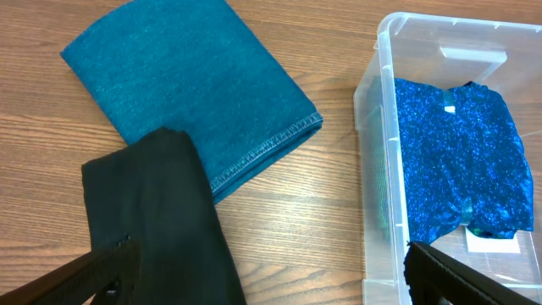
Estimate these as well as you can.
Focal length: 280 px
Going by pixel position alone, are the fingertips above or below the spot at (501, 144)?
The fingertips appear below the spot at (501, 144) in the photo.
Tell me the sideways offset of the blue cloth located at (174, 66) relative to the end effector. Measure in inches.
5.0in to the left to line up with the blue cloth located at (174, 66).
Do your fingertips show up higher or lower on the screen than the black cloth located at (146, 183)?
In the image, the fingertips appear lower than the black cloth located at (146, 183).
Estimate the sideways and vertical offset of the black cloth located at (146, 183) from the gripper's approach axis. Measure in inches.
Aligning the claw with the black cloth located at (146, 183) in the end effector's frame takes 5.2in to the left and 3.3in down.
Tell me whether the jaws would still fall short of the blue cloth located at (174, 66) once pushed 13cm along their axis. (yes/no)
yes
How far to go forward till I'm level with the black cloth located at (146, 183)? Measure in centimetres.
Approx. 17.5cm.
